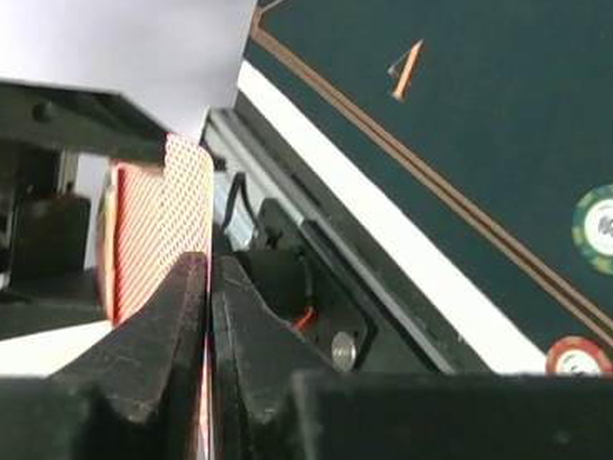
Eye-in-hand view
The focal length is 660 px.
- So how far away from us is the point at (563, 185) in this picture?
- 0.369 m
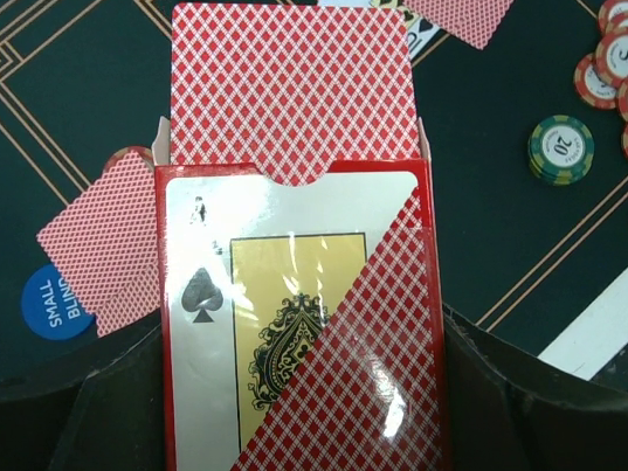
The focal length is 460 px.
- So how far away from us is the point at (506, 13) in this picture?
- 0.308 m
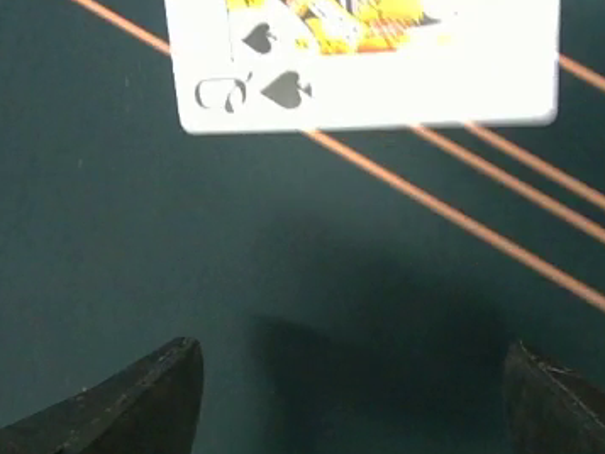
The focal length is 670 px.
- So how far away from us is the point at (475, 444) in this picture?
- 0.161 m
